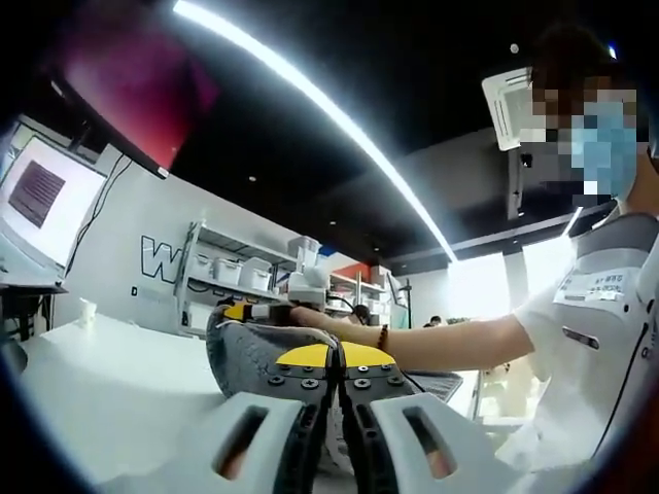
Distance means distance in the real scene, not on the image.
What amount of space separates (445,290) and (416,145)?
4293 mm

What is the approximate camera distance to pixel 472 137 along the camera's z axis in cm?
210.5

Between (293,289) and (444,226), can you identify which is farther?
(444,226)

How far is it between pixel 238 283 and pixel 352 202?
2.193 meters

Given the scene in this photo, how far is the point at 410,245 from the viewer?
5.002m

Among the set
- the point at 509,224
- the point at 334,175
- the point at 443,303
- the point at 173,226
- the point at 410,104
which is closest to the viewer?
the point at 410,104

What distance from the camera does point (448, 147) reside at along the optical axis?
237.3cm

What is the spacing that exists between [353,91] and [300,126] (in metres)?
0.731

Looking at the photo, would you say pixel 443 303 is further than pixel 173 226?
Yes

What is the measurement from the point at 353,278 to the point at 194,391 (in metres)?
4.795

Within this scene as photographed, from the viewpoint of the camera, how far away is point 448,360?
8.71 inches

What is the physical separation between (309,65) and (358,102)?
0.690 meters

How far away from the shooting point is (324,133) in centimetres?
231.2

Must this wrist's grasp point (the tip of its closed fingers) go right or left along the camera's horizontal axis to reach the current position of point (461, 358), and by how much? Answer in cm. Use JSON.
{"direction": "right", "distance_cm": 16.7}

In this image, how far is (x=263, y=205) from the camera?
338.5cm

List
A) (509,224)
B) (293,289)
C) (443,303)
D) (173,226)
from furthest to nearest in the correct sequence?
(443,303)
(509,224)
(173,226)
(293,289)

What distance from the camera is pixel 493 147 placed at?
6.994ft

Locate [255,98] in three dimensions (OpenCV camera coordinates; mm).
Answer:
(-812, -1562, 1801)

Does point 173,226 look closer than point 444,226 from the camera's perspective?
Yes

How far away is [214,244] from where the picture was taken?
2607mm

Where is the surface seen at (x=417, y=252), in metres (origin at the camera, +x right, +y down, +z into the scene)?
(2.227, 0.163, 5.438)

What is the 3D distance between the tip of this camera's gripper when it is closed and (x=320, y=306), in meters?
0.242

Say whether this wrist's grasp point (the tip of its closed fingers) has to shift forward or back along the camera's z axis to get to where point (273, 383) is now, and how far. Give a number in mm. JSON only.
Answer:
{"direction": "back", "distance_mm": 55}

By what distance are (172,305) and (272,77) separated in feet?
7.798

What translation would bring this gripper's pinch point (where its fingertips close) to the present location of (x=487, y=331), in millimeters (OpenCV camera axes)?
(205, 61, 91)

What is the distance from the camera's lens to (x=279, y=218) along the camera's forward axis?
3742 mm

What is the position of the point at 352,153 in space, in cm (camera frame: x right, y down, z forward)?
(25.2, -118.2, 260.0)
